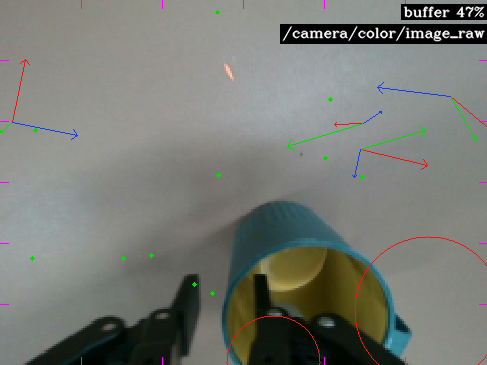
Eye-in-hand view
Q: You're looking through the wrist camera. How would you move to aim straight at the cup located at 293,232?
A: 3.5 centimeters to the right, 3.6 centimeters up
